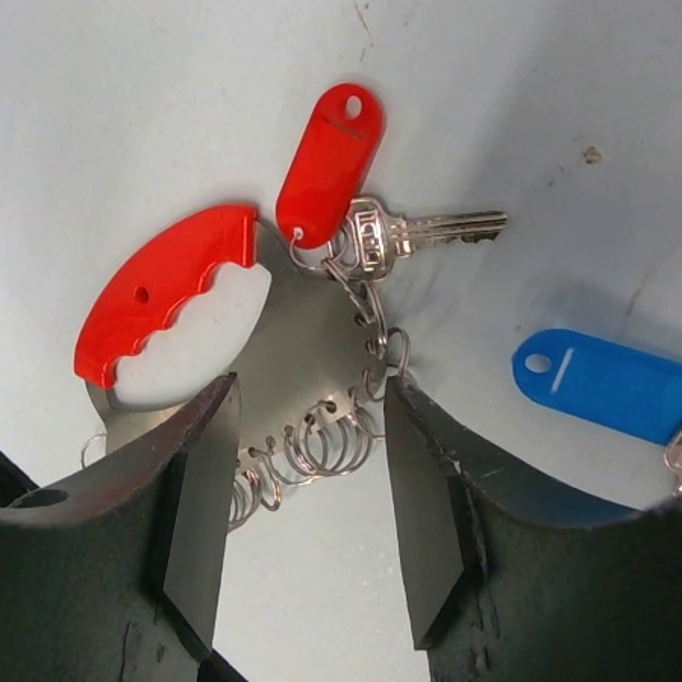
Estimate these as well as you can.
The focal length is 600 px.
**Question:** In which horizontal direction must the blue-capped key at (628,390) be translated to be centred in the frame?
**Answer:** left

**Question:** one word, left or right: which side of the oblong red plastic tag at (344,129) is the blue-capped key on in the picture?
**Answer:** right

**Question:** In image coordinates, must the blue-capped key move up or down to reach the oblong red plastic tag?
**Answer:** up

